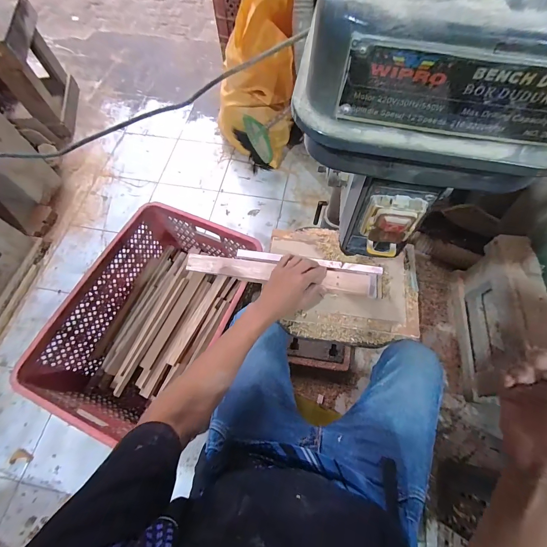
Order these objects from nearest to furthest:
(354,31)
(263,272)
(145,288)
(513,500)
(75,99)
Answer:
(354,31), (513,500), (263,272), (145,288), (75,99)

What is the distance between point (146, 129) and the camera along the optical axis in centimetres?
152.2

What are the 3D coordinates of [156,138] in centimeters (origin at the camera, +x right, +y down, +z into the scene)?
(-59.6, -68.7, 151.9)

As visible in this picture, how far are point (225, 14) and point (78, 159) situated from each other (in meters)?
0.92

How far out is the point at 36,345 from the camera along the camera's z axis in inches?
29.92

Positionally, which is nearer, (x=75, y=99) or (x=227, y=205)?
(x=227, y=205)

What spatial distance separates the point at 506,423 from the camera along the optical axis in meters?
0.36

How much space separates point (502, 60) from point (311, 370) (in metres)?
0.96

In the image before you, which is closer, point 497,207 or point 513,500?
point 513,500

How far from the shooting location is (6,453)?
940mm

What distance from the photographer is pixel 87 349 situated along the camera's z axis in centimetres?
92.0

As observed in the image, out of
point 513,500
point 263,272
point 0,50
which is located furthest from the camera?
point 0,50

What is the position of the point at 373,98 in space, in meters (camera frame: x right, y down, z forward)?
(0.058, -0.102, 0.173)

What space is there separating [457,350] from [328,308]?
670mm

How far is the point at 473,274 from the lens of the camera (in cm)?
96.3

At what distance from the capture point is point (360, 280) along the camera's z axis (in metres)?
0.58

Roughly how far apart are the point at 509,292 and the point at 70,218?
63.37 inches

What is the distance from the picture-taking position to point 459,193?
1.19 m

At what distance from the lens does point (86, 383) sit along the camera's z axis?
927 millimetres

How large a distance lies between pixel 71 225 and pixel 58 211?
3.65 inches

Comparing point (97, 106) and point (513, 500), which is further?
point (97, 106)

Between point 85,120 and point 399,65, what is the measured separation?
6.111 ft

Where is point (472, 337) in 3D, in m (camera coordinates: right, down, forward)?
(0.661, 0.213, 0.988)
